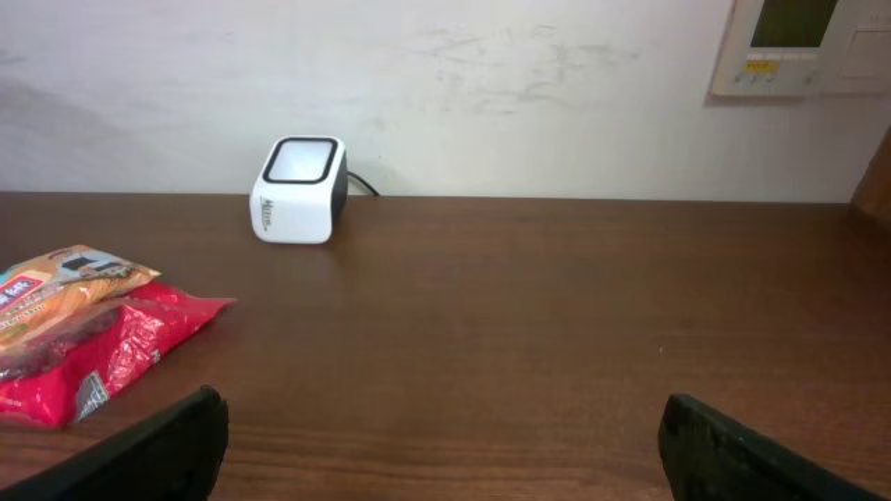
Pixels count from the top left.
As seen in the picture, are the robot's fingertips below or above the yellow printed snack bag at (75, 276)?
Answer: below
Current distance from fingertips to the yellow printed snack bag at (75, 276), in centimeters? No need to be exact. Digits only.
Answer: 41
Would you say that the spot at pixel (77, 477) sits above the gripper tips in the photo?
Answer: no
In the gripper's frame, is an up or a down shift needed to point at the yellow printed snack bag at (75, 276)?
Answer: down
